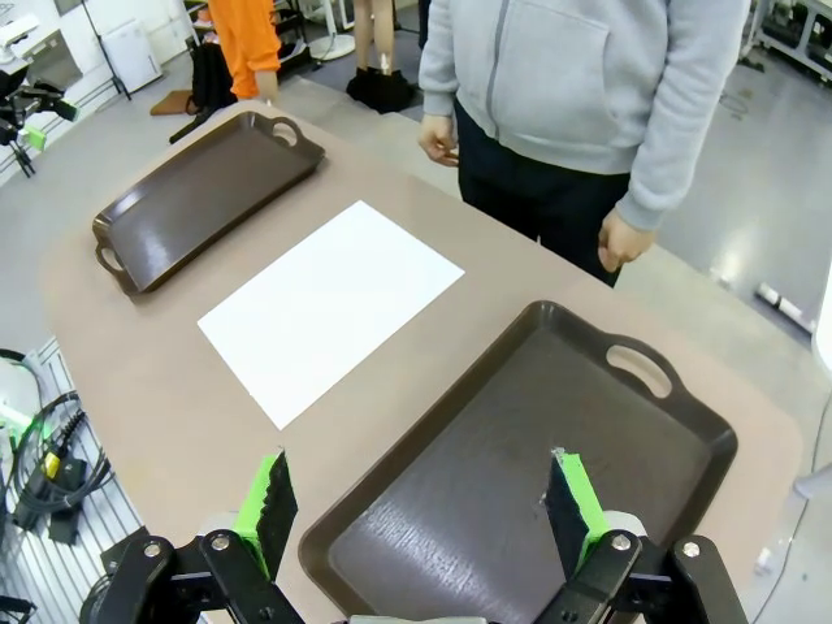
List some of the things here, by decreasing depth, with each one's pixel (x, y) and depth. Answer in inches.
white cabinet: [130, 52]; 105.6 in
black backpack: [212, 81]; 94.3 in
brown serving tray: [176, 212]; 28.3 in
white paper sheet: [291, 332]; 22.3 in
brown serving tray: [451, 520]; 16.6 in

